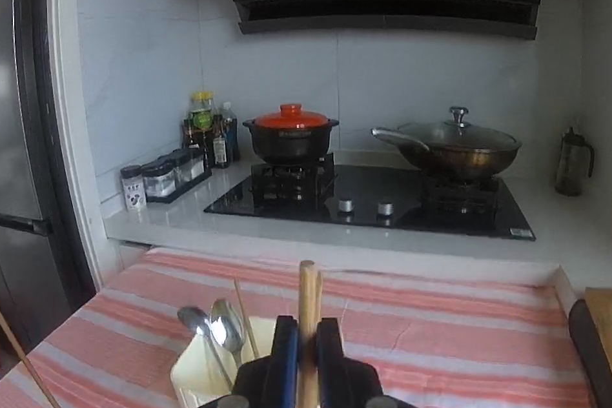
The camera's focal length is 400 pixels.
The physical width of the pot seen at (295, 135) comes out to 20.2 cm.
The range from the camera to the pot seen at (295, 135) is 94.7 cm.
